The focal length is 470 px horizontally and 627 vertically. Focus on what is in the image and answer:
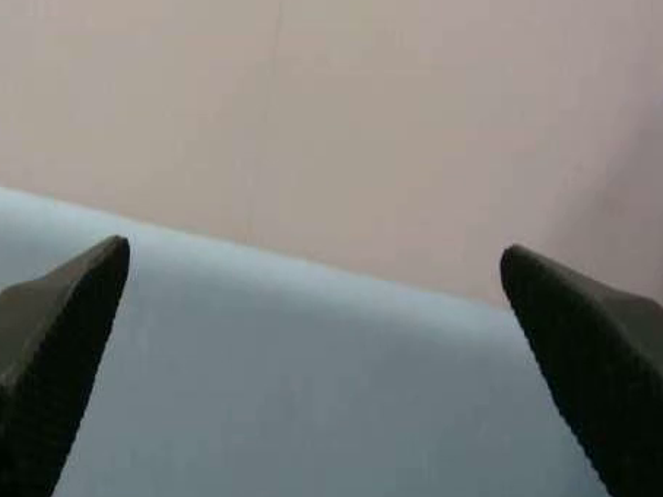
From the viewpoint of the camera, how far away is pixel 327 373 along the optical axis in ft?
2.142

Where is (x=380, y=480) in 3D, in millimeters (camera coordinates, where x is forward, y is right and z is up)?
(672, 67, -245)

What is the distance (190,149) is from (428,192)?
16.02 inches

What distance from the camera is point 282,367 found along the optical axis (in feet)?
2.098

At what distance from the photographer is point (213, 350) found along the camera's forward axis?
0.621m

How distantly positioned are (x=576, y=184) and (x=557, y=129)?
0.272 ft

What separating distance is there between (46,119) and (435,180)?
640 millimetres

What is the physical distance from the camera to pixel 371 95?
815 millimetres

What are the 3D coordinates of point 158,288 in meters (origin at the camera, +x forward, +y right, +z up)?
(0.604, -0.230, -0.040)

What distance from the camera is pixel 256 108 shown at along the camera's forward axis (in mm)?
767

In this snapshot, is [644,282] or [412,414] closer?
[412,414]

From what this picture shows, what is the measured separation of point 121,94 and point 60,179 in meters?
0.137

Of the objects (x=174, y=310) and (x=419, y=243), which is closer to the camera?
(x=174, y=310)

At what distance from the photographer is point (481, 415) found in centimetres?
70.5

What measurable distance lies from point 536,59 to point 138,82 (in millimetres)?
662

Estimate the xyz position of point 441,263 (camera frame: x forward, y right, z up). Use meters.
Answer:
(0.855, 0.190, -0.021)

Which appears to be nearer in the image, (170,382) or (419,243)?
(170,382)

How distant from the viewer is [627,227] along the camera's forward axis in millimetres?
912

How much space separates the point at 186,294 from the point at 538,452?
53.7cm

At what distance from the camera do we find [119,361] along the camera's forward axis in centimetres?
59.0

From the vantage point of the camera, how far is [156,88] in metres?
0.720
